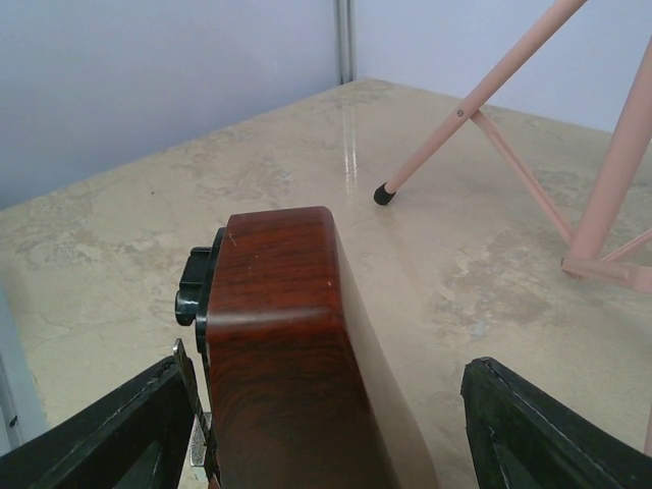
If an object at the centre and the pink leg at (544, 28) were listed from left to right, would the pink leg at (544, 28) be listed after or before the centre object?
after

If a curtain were drawn across the photo starting from the left edge, would the pink leg at (544, 28) be hidden before the centre is?
no

Turning the camera which way, right or left, would succeed in moving the pink stand at (630, 140) toward the centre of the frame?
right

